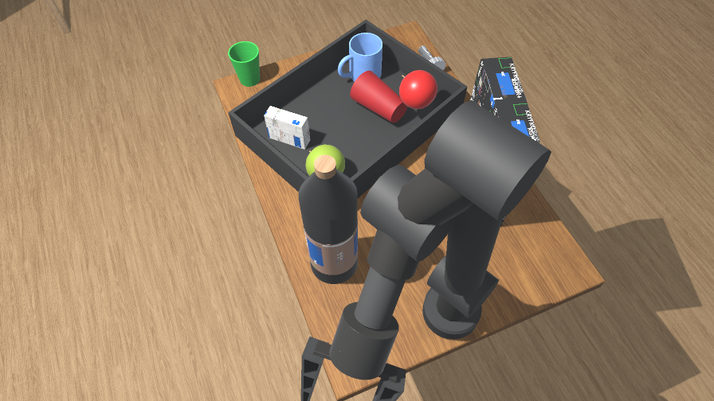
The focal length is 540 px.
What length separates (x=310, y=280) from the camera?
3.204 ft

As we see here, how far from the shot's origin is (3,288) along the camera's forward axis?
5.536 feet

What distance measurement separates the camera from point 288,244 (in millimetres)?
1016

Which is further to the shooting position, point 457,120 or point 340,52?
point 340,52

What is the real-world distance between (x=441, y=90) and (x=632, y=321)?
98.8 centimetres

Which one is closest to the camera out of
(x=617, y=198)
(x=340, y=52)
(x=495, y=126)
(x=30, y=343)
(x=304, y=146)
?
(x=495, y=126)

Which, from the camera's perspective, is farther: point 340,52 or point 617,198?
point 617,198

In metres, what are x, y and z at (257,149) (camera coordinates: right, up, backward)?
(-0.204, 0.104, -1.102)

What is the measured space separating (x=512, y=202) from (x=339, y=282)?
0.550 metres

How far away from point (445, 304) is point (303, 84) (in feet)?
2.004

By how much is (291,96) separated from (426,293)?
0.550 meters

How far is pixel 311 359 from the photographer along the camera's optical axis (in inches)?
25.87

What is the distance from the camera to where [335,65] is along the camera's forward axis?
1254mm

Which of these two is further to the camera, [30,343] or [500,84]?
[30,343]

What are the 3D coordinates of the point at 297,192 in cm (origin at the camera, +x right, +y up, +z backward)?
(-11.9, 1.7, -107.8)

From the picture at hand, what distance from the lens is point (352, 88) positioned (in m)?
1.150

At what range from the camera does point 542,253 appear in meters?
1.003

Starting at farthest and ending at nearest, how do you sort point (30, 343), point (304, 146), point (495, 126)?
point (30, 343) > point (304, 146) > point (495, 126)

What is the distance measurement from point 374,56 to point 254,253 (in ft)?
2.779

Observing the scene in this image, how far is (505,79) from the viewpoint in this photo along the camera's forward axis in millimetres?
873

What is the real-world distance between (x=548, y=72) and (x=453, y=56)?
38.9 centimetres

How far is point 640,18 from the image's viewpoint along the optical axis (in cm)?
234.5

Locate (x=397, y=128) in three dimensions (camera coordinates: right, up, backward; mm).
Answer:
(87, 156, -1161)
